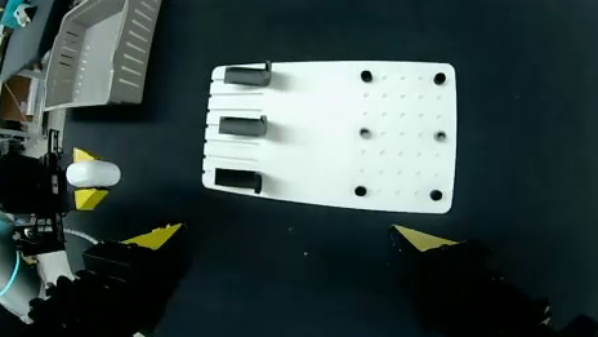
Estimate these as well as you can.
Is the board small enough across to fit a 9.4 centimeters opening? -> no
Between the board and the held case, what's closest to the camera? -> the held case
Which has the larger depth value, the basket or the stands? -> the basket
